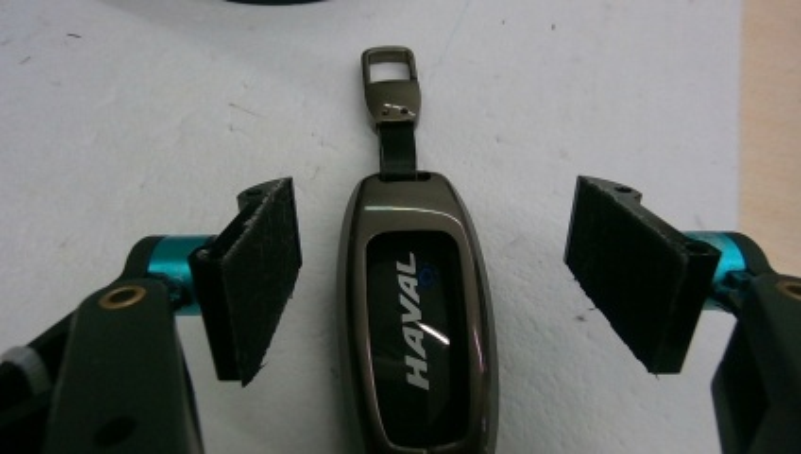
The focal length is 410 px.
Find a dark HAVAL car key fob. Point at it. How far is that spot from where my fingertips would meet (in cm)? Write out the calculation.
Where the fingertips would meet: at (432, 250), depth ≈ 11.2 cm
Dark HAVAL car key fob: at (416, 311), depth ≈ 10.6 cm
Forward = object depth - fingertip depth = 10.6 - 11.2 = -0.6 cm
Right of the fingertips ≈ -0.5 cm
Down from the fingertips ≈ 1.5 cm
Total distance = √(forward² + right² + down²) = √((-0.6)² + (-0.5)² + 1.5²) = 1.7 cm
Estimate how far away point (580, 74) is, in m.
0.171
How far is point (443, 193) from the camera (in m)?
0.124
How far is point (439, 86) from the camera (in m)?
0.163
